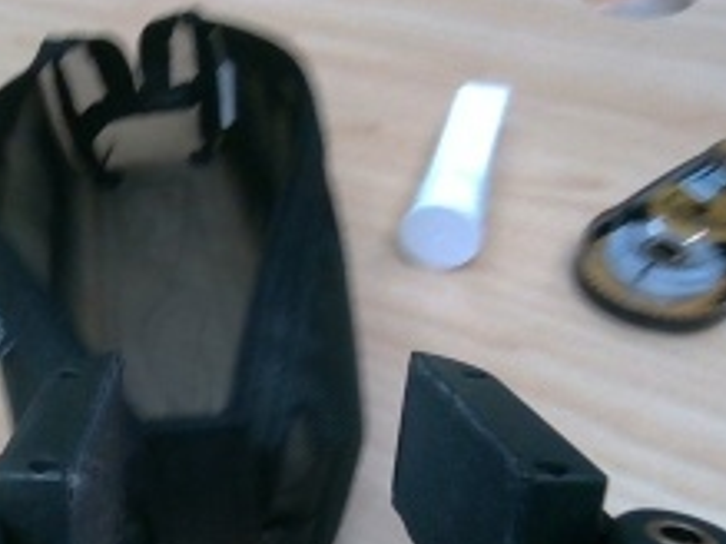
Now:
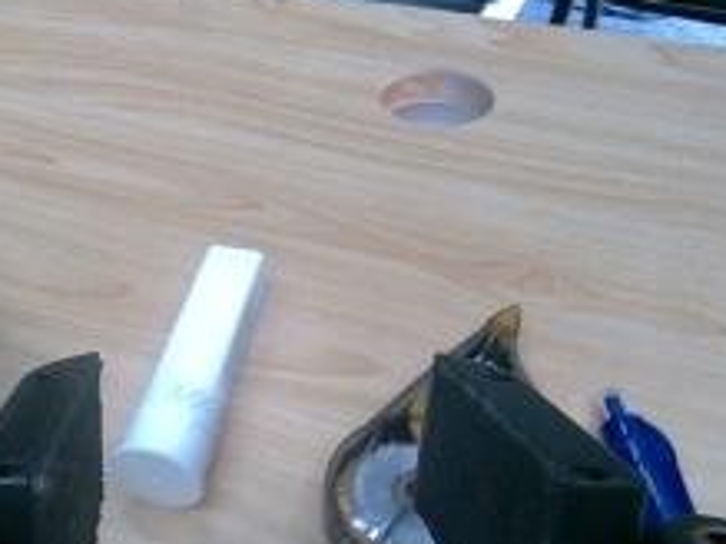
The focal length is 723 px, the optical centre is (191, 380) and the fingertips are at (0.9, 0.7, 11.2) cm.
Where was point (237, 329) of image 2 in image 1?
[496, 141]
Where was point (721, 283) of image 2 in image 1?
out of view
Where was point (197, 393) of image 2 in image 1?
[475, 175]
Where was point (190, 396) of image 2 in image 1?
[471, 176]
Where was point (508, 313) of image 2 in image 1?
out of view
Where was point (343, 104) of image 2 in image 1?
[548, 3]
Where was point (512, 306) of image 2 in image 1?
out of view
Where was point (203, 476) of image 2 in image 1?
[480, 239]
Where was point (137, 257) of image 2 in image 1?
[379, 107]
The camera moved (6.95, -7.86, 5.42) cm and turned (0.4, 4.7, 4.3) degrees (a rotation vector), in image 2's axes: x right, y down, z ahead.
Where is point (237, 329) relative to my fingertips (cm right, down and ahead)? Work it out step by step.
Same point in image 1: (496, 141)
Lens distortion: small
Without the rotation = (496, 141) rotated by (-0.4, -4.7, -4.3) degrees = (410, 134)
Parallax in y = 134 - 329 = -195 px
Pixels from centre = 134 - 380 = -246 px
Depth = (focal length * move down - pixels from centre * move ahead) / parallax = (723 * (-7.86) - (-246) * 5.42) / (-195) = (-5682.78 - (-1333.32)) / (-195) = -4349.46 / (-195) = 22.3 cm
Right of the camera = (x - centre x) * depth / focal length = (237 - 191) * 22.3 / 723 = 1.4 cm
Down from the camera = (y - centre y) * depth / focal length = (329 - 380) * 22.3 / 723 = -1.6 cm
Offset = (right, down, depth) - fingertips = (1.4, -1.6, 22.3) - (0.9, 0.7, 11.2) = (0.5, -2.3, 11.1) cm
If I closed now, would that point be between the fingertips? no
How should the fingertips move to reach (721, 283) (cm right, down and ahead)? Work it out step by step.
Same point in image 1: out of view, so can't triangulate
Depth: about 23.9 cm
Right of the camera: about 17.7 cm
Down from the camera: about -3.2 cm
Offset = (right, down, depth) - fingertips = (17.7, -3.2, 23.9) - (0.9, 0.7, 11.2) = (16.8, -3.9, 12.7) cm
If I closed now, would that point be between the fingertips? no
